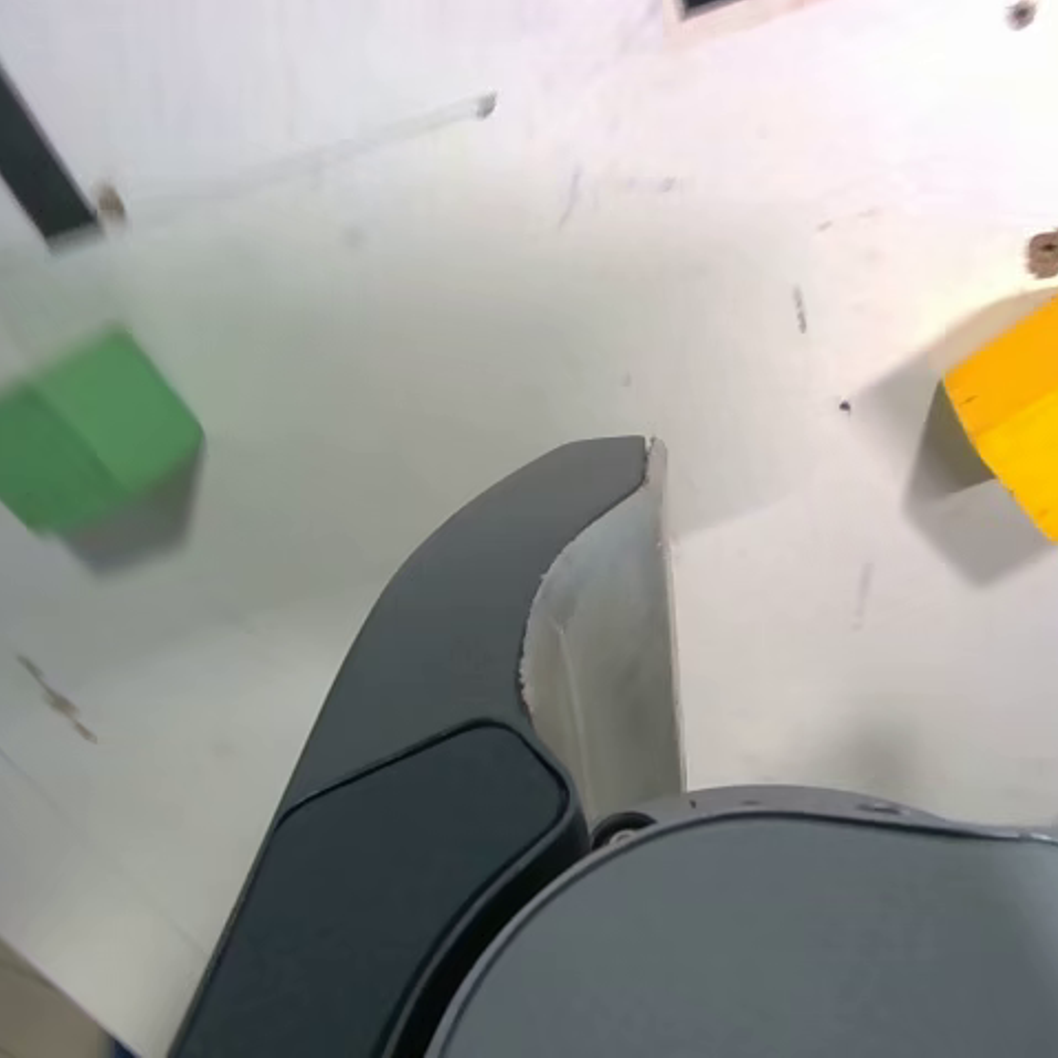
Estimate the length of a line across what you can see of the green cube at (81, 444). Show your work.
Physical span ≈ 4.1 cm
Edge pixels: (40, 374), (118, 508)
Span in the image = sqrt((118 - 40)^2 + (508 - 374)^2) = 155 px
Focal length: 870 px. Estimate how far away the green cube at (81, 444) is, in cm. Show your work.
Depth = focal length * physical span / span in the image = 870 * 4.1 / 155 = 23.0 cm
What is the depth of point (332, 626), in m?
0.315
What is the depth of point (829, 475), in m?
0.260
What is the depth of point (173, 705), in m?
0.348
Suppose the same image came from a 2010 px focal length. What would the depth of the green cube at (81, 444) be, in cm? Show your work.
Depth = focal length * physical span / span in the image = 2010 * 4.1 / 155 = 53.2 cm
